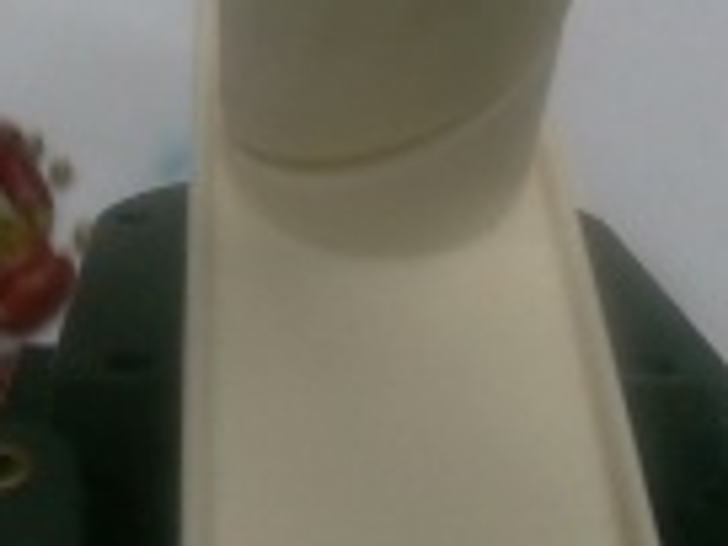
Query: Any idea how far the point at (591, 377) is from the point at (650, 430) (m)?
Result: 0.005 meters
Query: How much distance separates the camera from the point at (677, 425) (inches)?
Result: 3.3 inches
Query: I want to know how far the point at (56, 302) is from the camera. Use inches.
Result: 7.5 inches
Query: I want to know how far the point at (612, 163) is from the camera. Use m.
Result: 0.237 meters
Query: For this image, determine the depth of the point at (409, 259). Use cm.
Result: 9.0 centimeters
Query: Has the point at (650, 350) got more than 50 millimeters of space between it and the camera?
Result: yes
